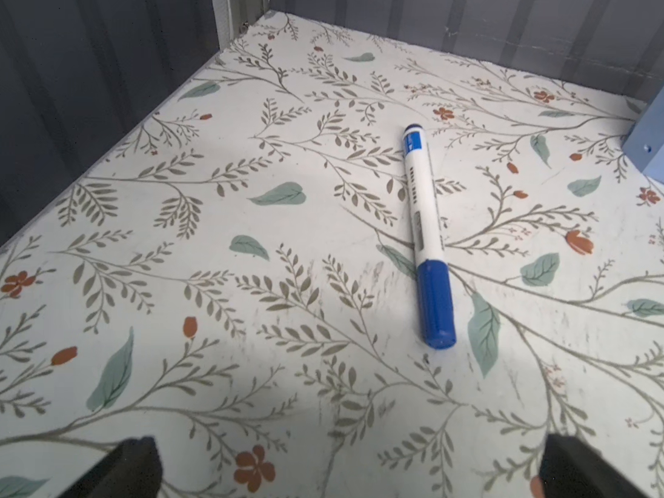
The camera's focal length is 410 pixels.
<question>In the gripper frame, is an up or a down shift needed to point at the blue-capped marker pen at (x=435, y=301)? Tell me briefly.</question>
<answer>Go down.</answer>
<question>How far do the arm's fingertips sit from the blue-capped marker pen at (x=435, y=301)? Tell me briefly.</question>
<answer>10.4 centimeters.</answer>
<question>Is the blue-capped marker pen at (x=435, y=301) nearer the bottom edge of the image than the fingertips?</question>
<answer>No.</answer>
